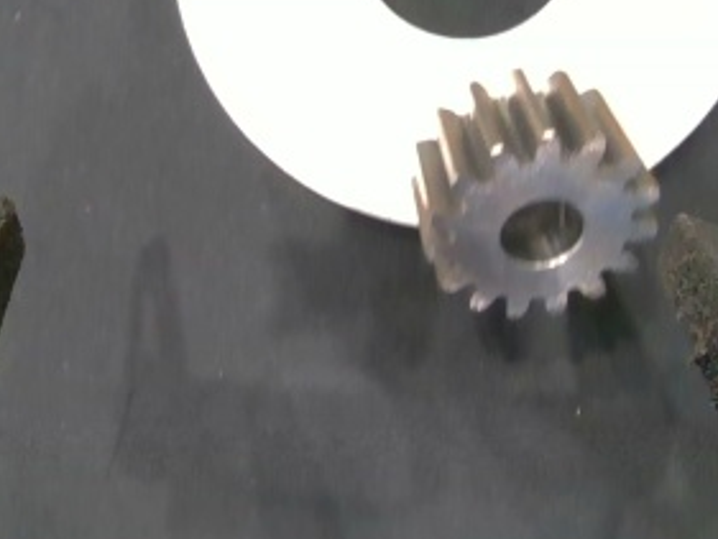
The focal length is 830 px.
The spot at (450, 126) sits 0.17 m from the camera.
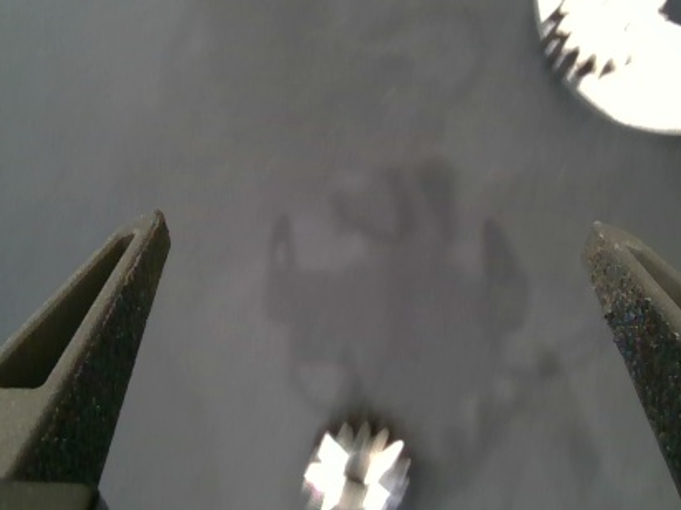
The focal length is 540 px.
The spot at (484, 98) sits 0.26 m from the camera.
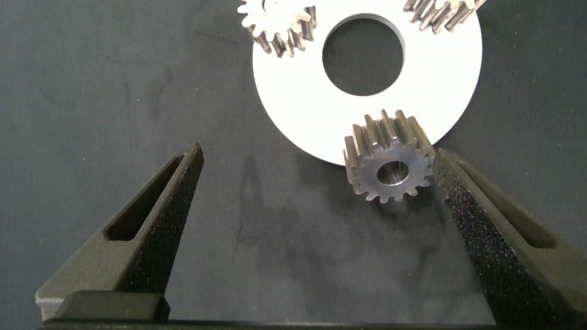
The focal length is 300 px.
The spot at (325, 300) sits 0.20 m from the camera.
